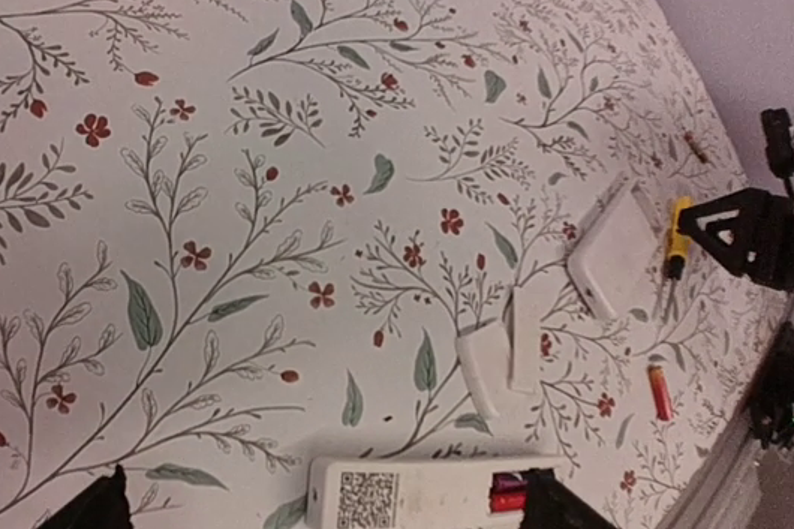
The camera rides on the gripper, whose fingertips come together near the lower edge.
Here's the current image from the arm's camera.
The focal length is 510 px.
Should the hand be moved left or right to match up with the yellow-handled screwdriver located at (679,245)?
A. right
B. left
A. right
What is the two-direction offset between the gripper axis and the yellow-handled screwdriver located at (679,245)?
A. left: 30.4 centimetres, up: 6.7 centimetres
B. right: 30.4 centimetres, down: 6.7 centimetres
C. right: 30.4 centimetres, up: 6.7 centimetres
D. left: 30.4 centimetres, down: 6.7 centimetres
B. right: 30.4 centimetres, down: 6.7 centimetres
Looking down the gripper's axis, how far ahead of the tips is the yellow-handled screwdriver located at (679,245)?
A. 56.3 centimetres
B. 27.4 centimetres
B. 27.4 centimetres
